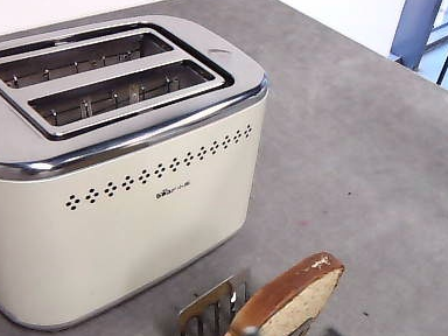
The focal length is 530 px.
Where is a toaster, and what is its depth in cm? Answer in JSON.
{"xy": [84, 193], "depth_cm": 34.9}
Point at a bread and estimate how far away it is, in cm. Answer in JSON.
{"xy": [291, 296], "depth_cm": 33.6}
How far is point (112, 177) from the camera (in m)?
0.358
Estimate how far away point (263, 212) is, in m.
0.600
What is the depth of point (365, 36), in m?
1.619
